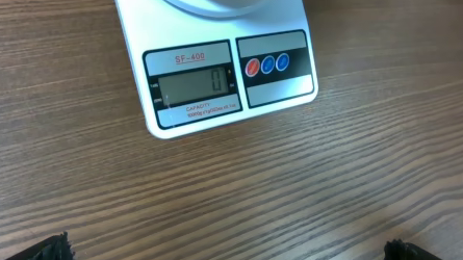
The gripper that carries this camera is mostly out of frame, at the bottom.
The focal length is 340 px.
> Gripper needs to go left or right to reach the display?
Left.
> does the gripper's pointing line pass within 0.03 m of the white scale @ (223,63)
Yes.
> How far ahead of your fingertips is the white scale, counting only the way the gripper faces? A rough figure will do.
0.18 m.
